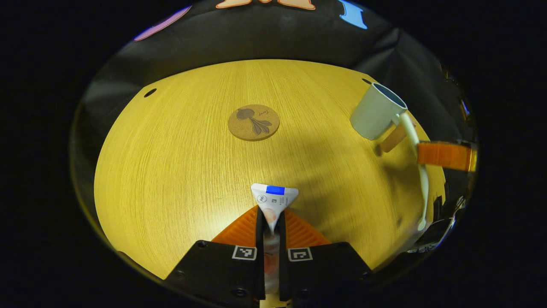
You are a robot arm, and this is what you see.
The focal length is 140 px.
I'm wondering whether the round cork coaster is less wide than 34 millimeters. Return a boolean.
false
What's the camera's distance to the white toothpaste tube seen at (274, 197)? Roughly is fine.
129 millimeters
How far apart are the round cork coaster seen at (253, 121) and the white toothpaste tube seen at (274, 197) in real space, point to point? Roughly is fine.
138 millimeters
